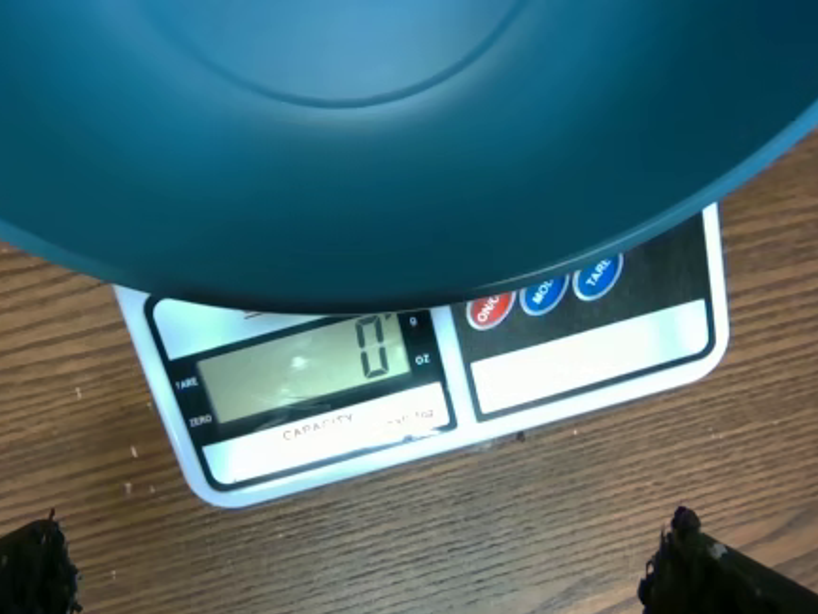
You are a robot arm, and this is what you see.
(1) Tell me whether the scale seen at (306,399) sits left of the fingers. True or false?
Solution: true
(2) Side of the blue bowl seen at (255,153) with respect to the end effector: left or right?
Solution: left
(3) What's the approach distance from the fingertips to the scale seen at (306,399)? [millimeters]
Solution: 66 millimeters
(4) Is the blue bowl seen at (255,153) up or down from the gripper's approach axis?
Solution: up
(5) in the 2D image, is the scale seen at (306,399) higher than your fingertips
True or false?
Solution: true
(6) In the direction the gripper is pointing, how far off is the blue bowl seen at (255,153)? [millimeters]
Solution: 63 millimeters
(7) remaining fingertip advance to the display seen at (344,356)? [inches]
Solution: 2.7 inches
